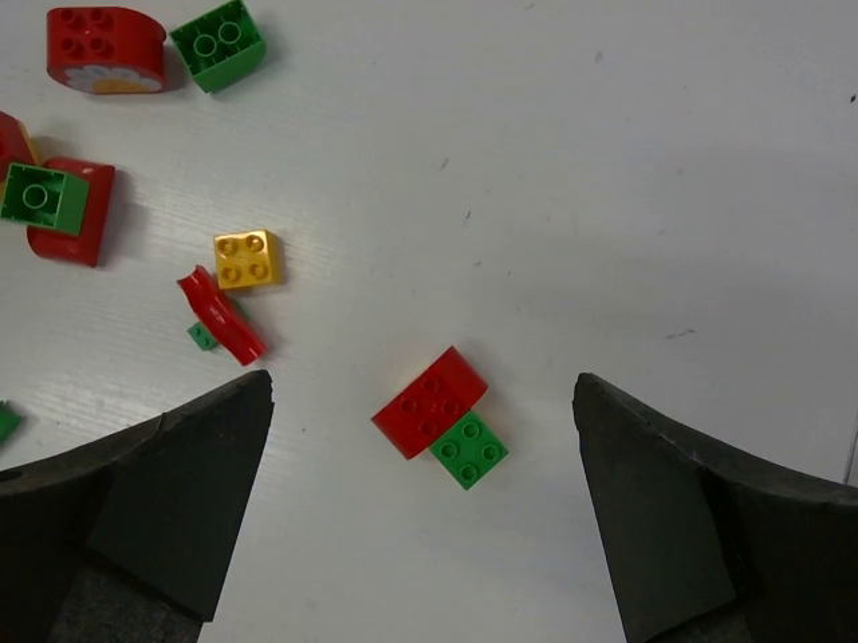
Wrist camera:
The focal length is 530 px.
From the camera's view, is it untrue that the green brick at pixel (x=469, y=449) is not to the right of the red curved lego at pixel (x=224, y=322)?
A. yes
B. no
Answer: A.
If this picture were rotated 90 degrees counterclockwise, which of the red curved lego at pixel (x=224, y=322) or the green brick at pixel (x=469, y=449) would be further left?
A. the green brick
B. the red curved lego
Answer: B.
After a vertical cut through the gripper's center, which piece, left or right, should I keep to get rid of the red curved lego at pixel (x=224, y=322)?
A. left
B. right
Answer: B.
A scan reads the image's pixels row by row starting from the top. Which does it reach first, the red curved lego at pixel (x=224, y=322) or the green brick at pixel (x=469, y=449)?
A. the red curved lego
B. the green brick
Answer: A.
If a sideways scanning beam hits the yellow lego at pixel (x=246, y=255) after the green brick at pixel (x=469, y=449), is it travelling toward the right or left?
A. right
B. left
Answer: B.
